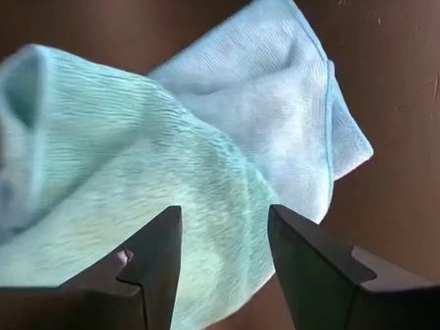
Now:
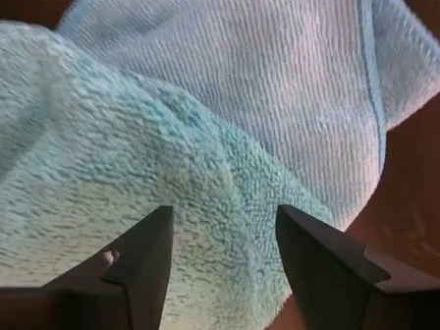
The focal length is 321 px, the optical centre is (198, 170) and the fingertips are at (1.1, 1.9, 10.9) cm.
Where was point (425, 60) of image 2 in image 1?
[357, 142]
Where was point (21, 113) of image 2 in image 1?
[130, 125]
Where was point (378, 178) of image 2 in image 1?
[327, 209]
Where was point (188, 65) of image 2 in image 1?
[226, 119]
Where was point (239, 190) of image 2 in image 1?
[248, 197]
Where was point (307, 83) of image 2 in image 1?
[293, 143]
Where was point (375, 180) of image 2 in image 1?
[325, 209]
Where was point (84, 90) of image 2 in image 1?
[177, 119]
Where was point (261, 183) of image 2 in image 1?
[260, 196]
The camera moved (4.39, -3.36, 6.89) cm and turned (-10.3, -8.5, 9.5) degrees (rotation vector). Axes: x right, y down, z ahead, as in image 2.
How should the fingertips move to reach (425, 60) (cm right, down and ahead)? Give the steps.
In image 1: (357, 142)
Lens distortion: small
With the camera's turn undone = (357, 142) rotated by (10.3, 8.5, -9.5) degrees = (417, 43)
Shift in y = 43 − 60 = -17 px
Pixels from centre = 43 − 170 = -127 px
Depth = (focal length × move down − pixels from centre × move ahead) ÷ shift = (321 × (-3.36) − (-127) × 6.89) ÷ (-17) = (-1078.56 − (-875.03)) ÷ (-17) = -203.53 ÷ (-17) = 12.0 cm
Right of the camera ≈ 8.6 cm
Down from the camera ≈ -4.2 cm
From the fingertips = (right, down, depth) − fingertips = (8.6, -4.2, 12.0) − (1.1, 1.9, 10.9) = (7.5, -6.1, 1.1) cm
Between the fingers? no
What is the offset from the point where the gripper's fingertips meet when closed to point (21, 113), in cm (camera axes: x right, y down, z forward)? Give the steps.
In image 1: (130, 125)
Lens distortion: small
With the camera's turn undone = (130, 125) rotated by (10.3, 8.5, -9.5) degrees = (165, 74)
Shift in x = 165 − 21 = 144 px
Pixels from centre = 165 − 198 = -33 px
Depth = (focal length × move right − pixels from centre × move ahead) ÷ shift = (321 × 4.39 − (-33) × 6.89) ÷ 144 = (1409.19 − (-227.37)) ÷ 144 = 1636.56 ÷ 144 = 11.4 cm
Right of the camera = (x − centre x) × depth ÷ focal length = (21 − 198) × 11.4 ÷ 321 = -6.3 cm
Down from the camera = (y − centre y) × depth ÷ focal length = (113 − 170) × 11.4 ÷ 321 = -2.0 cm
From the fingertips = (right, down, depth) − fingertips = (-6.3, -2.0, 11.4) − (1.1, 1.9, 10.9) = (-7.4, -3.9, 0.5) cm
Between the fingers? no
